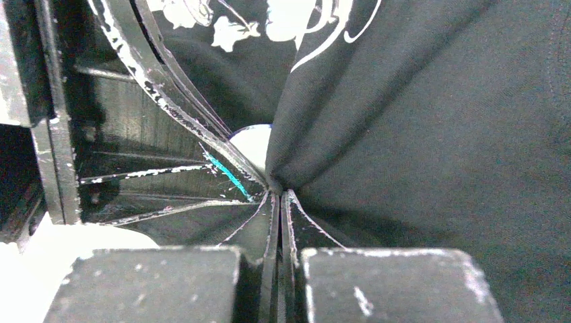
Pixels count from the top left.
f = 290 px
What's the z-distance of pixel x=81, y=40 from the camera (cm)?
The camera is 7.8 cm from pixel x=81, y=40.
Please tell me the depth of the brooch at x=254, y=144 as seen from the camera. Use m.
I'd estimate 0.139 m.
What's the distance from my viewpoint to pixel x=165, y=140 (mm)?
The camera is 108 mm from pixel x=165, y=140.
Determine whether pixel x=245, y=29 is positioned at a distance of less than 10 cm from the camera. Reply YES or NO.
NO
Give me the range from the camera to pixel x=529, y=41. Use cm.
13.1 cm or so.
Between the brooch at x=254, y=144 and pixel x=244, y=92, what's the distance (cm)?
4.1 cm
